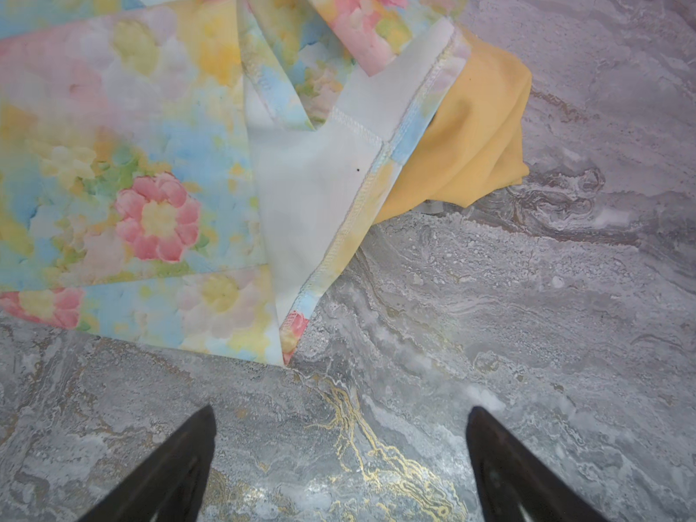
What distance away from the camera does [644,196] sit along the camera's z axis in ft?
0.92

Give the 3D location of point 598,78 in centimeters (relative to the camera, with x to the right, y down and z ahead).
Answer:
(24.8, -17.0, 29.5)

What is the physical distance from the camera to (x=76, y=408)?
21.1 centimetres

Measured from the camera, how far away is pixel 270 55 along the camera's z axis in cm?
16.1

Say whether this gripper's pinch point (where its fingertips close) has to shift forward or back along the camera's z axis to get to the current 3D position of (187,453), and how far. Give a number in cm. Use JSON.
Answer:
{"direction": "back", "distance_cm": 1.7}

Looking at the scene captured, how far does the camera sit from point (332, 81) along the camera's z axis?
0.641ft

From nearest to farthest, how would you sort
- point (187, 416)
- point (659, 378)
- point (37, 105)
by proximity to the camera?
point (37, 105) < point (187, 416) < point (659, 378)

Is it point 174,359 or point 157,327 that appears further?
point 174,359

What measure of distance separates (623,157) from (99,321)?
444 millimetres

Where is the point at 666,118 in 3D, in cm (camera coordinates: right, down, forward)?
(31.5, -13.2, 29.6)

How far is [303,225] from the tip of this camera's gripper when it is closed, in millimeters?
132

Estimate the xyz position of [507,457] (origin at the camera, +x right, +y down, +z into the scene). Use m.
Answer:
(0.039, 0.045, 0.073)

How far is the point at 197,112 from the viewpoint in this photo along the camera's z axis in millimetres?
155

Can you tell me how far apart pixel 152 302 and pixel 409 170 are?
0.602 feet

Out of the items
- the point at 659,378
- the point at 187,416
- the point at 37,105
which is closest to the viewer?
the point at 37,105

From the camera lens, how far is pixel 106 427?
8.33 inches

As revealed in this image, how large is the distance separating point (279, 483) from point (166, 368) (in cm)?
11.7

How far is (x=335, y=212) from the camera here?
0.20 meters

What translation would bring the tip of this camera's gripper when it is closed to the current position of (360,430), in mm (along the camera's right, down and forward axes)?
(12, 73, 134)

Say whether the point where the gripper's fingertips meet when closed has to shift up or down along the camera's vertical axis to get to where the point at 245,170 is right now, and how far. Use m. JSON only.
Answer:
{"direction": "up", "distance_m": 0.100}

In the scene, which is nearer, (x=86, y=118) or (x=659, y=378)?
(x=86, y=118)

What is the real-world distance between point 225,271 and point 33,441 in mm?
187

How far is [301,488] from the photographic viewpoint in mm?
220

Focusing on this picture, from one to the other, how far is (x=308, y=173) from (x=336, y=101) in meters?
0.05

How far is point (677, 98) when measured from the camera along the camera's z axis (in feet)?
0.98

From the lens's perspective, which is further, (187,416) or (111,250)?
(187,416)

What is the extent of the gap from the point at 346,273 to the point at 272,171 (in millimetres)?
100
